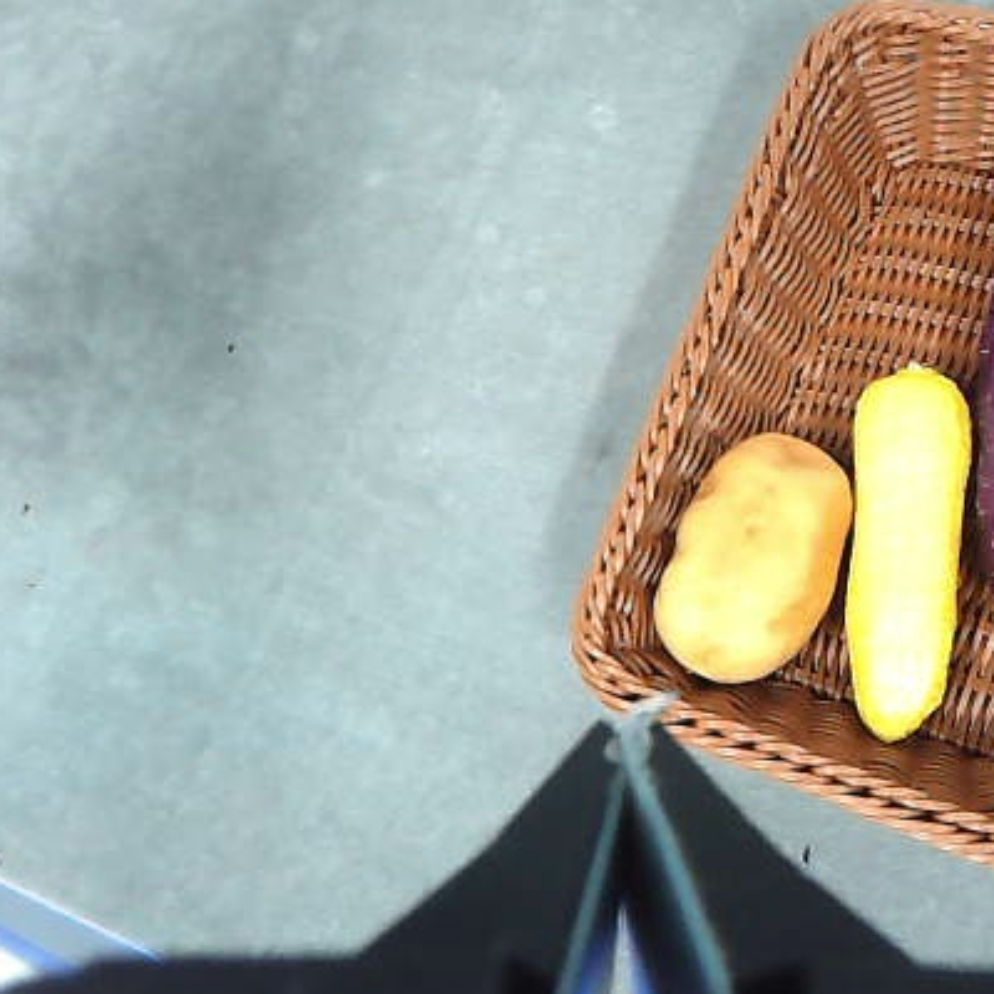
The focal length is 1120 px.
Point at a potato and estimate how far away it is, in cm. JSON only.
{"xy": [761, 533], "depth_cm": 38.6}
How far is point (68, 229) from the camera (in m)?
0.564
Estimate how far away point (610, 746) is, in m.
0.118
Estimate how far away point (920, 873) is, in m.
0.411
